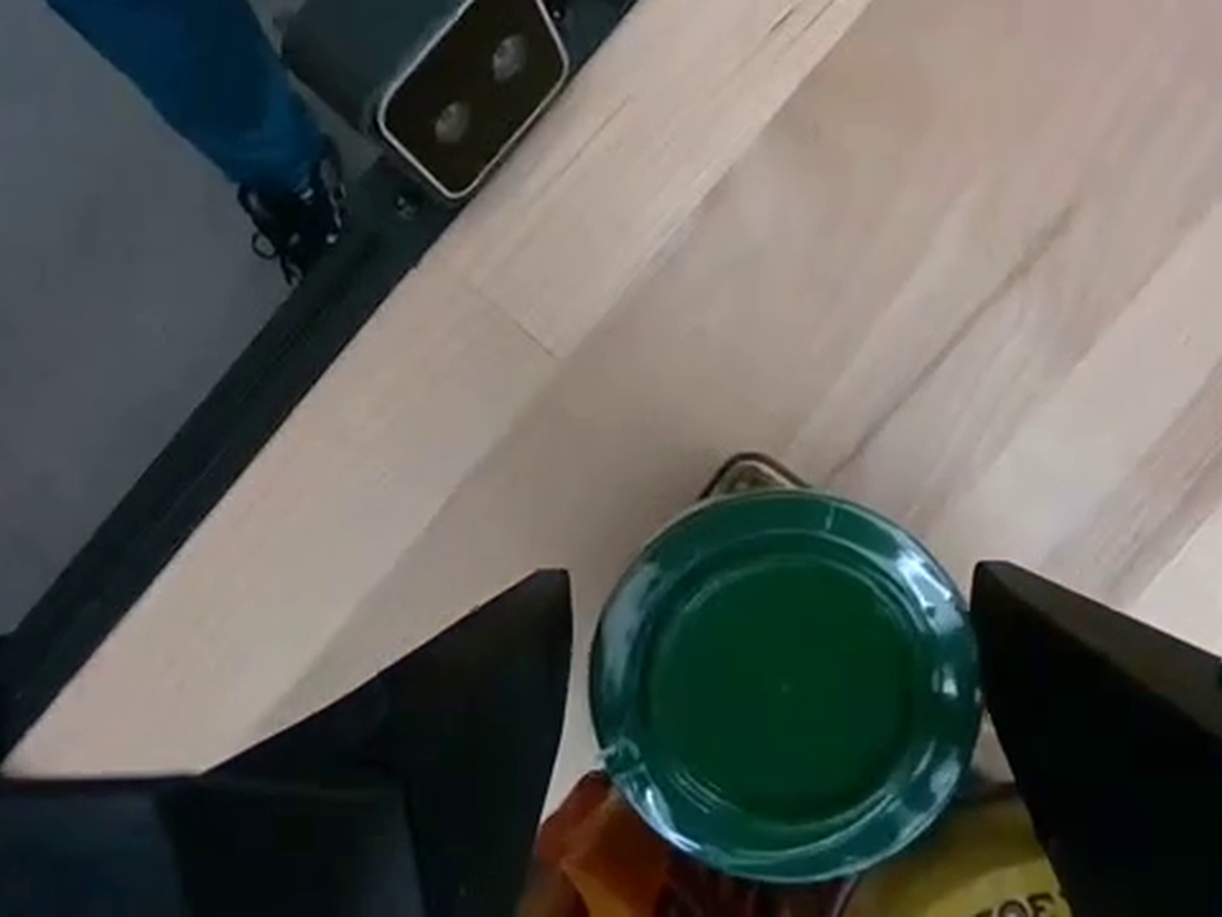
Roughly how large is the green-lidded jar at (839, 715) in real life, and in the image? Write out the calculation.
Physical size ≈ 4.3 cm
Edges: (615, 593), (961, 782)
Size in pixels = √((961 - 615)² + (782 - 593)²) = 394 px
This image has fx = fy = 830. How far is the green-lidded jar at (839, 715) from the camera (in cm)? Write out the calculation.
Distance = focal length · physical size / size in pixels = 830 · 4.3 / 394 = 9.1 cm
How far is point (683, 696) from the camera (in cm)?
9.0
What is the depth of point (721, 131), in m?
0.198
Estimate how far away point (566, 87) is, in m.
0.200
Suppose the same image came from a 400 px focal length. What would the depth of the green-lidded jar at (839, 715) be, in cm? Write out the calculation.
Distance = focal length · physical size / size in pixels = 400 · 4.3 / 394 = 4.4 cm
